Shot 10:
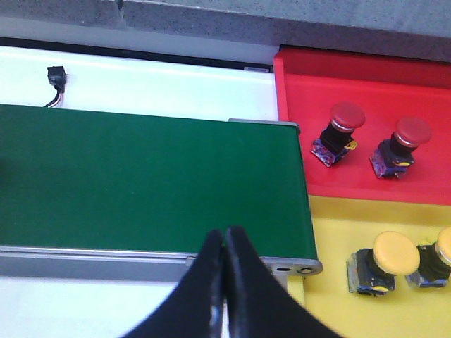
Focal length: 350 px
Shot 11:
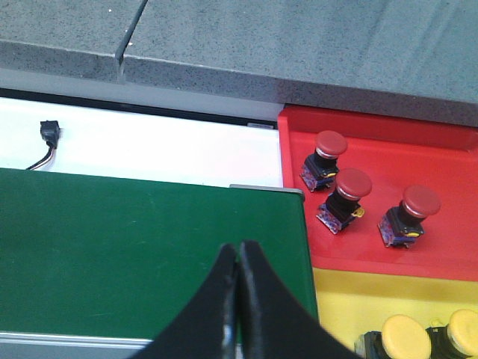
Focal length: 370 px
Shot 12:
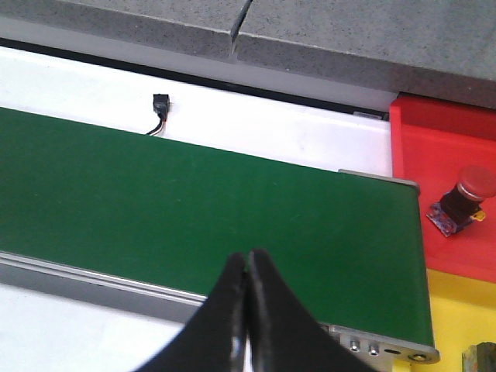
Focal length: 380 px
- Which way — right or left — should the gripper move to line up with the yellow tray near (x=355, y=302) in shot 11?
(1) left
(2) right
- (2)
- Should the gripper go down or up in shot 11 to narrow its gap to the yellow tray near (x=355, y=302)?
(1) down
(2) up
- (1)
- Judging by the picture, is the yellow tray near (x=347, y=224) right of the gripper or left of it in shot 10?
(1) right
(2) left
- (1)
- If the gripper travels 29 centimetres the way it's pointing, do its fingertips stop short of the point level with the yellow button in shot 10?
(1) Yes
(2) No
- (2)
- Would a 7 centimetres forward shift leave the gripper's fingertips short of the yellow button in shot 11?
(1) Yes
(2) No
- (1)
